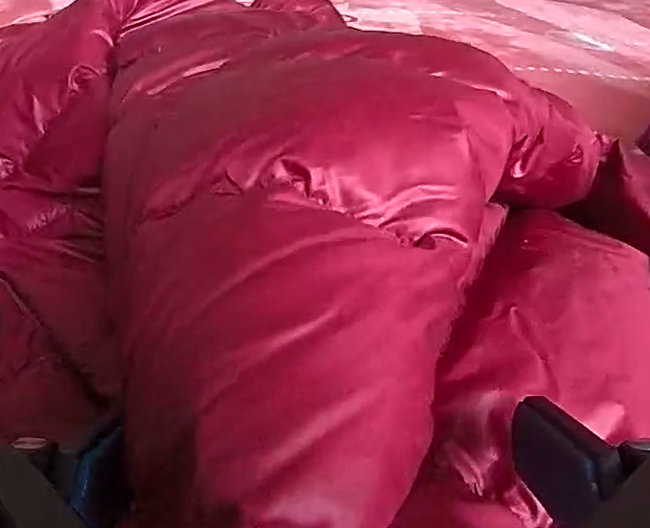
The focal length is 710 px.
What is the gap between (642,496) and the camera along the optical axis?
0.078 m

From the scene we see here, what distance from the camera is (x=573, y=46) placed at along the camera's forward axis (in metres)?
0.829

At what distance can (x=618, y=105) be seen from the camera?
64.0 centimetres

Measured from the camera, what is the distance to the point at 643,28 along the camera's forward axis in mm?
1005

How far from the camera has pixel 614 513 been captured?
0.246 feet

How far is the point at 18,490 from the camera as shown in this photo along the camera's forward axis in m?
0.079

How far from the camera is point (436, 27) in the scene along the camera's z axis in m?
0.851

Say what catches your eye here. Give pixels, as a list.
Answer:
- bed (571, 12)
